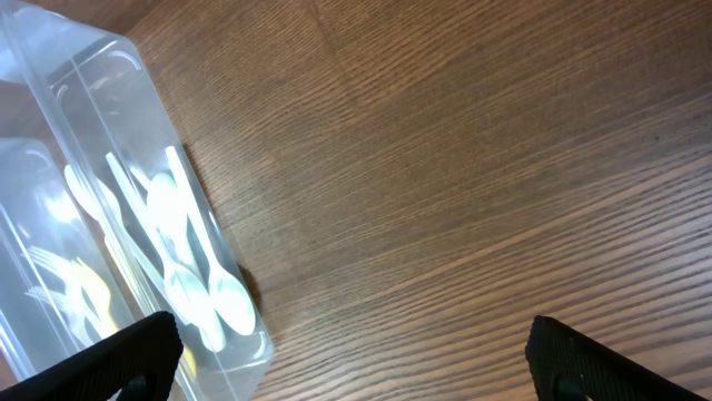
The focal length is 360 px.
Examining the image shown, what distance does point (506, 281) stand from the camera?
247 millimetres

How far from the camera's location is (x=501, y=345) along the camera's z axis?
10.15 inches

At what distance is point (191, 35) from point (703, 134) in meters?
0.335

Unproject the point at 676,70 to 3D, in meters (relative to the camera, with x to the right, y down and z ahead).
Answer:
(0.179, -0.071, 0.198)

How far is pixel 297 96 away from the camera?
0.839 feet

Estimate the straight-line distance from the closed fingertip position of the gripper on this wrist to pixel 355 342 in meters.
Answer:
0.208

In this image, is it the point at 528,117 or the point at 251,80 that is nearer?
the point at 528,117

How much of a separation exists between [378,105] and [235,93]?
10.9cm

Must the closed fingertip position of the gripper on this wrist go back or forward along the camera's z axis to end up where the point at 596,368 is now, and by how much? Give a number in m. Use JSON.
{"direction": "back", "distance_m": 0.026}

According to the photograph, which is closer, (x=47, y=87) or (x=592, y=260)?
(x=592, y=260)

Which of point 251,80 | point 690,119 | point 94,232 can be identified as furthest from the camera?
point 94,232

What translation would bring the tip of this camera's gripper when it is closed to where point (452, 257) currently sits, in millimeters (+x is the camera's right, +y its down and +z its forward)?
(70, 6, 158)

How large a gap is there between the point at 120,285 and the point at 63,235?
0.074 metres

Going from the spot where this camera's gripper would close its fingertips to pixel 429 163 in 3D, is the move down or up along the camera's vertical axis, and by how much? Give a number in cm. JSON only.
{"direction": "up", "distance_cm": 5.9}

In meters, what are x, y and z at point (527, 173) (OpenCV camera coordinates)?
(0.111, -0.016, 0.229)

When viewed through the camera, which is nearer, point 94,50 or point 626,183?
point 626,183

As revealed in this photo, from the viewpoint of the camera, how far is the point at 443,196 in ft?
0.806

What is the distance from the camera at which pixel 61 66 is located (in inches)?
11.73

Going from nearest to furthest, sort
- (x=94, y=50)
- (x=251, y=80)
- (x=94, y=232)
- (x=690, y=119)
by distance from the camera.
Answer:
(x=690, y=119) < (x=251, y=80) < (x=94, y=50) < (x=94, y=232)

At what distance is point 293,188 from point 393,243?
0.278 feet

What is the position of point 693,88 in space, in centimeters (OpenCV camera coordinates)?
(18.9, -6.1, 19.8)

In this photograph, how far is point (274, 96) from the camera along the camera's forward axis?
0.260 meters

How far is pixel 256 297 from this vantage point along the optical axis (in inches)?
11.88

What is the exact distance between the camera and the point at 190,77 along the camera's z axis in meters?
0.274

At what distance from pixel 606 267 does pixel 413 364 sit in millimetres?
152

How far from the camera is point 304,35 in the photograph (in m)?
0.245

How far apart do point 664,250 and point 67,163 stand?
464 mm
